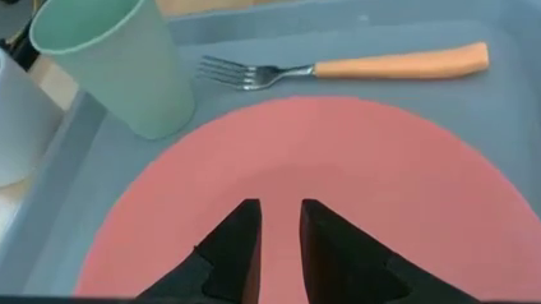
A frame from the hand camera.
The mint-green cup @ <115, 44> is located 0.175 m from the end effector's fingertips.
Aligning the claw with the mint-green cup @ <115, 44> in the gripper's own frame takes 0.083 m left and 0.031 m up.
